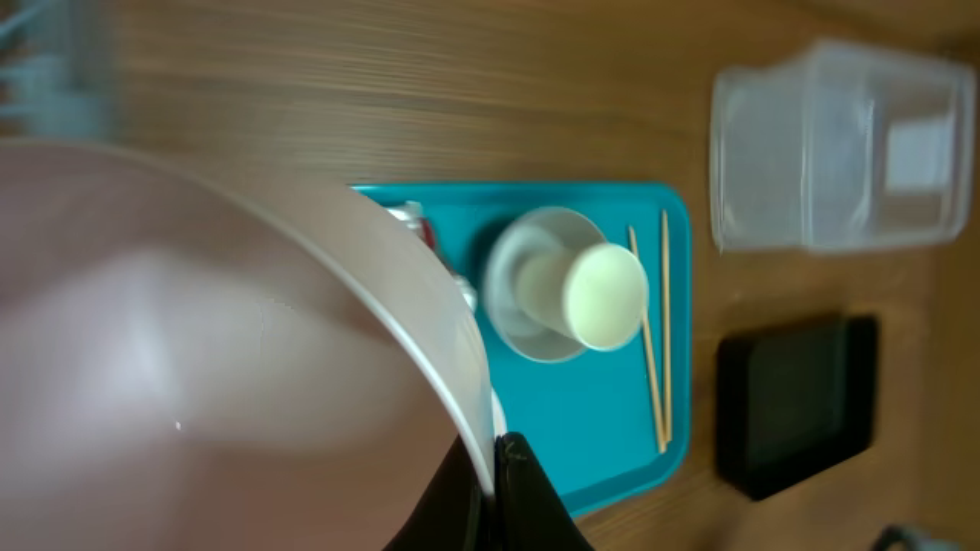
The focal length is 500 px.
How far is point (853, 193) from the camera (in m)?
0.63
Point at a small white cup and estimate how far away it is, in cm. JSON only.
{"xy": [579, 288], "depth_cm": 34.4}
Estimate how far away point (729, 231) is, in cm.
54.0
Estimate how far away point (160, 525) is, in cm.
12.5
